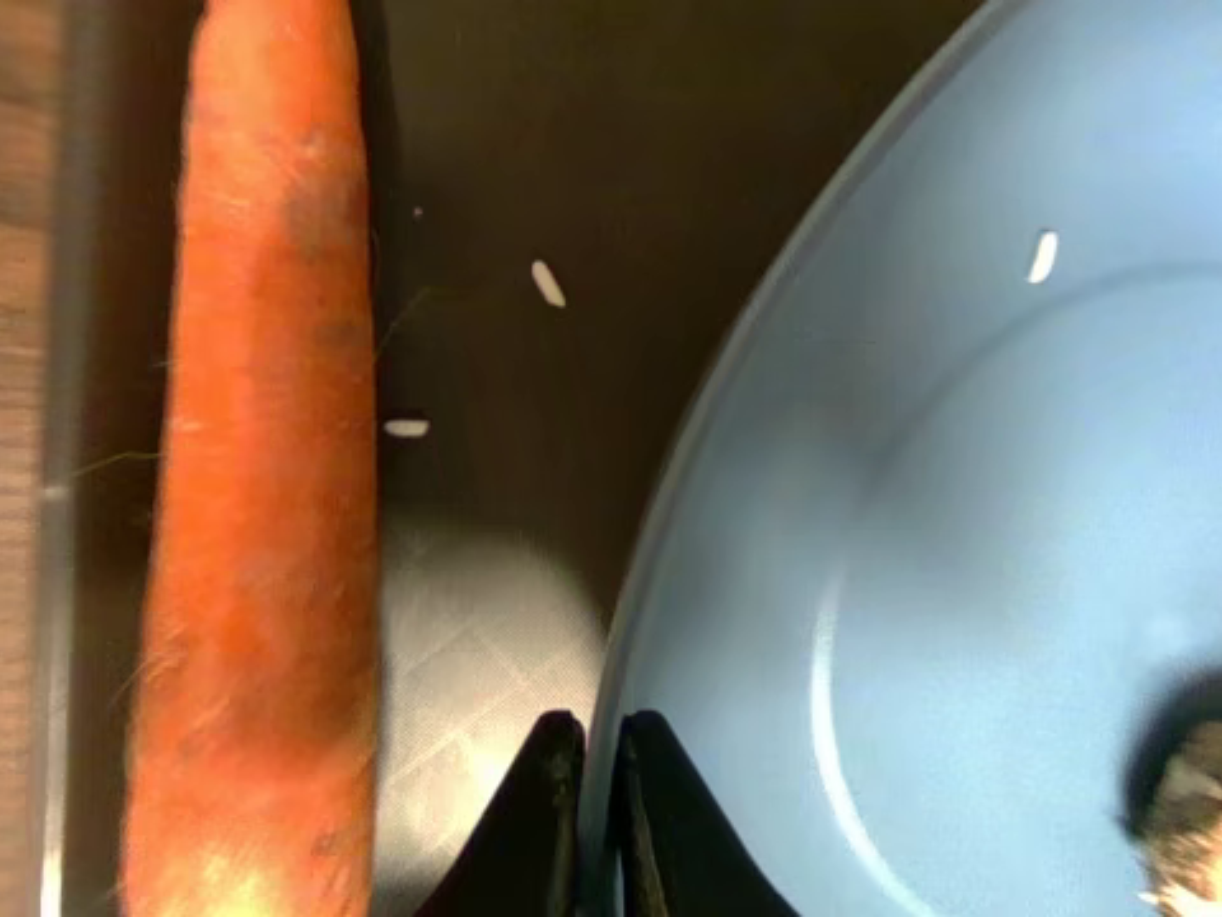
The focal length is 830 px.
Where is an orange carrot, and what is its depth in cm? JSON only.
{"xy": [253, 714], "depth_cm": 9.1}
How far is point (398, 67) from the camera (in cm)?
10.6
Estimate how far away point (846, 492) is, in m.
0.119
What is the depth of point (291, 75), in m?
0.090
